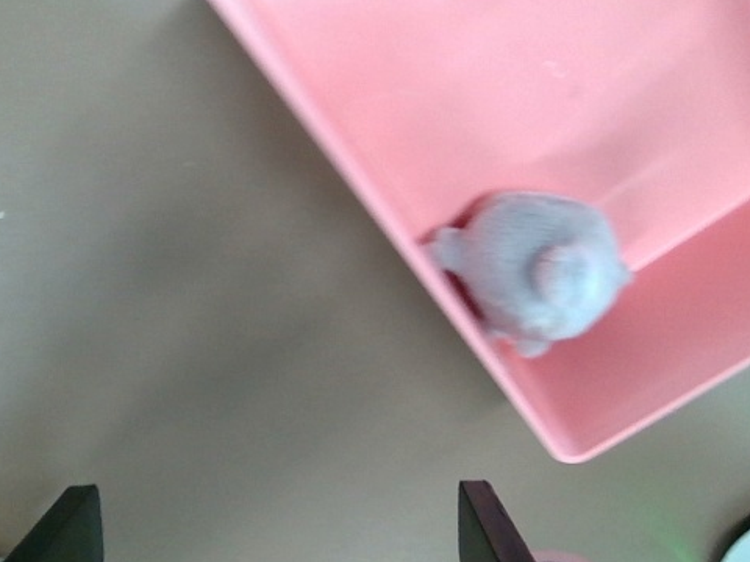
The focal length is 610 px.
Operator: If this photo were cut into a left photo and a right photo, which one, right or left, would the plush toy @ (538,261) mostly be missing from?
Robot: Left.
Operator: Would the plush toy get closer to the centre if the camera's view shifted left?
Robot: No.
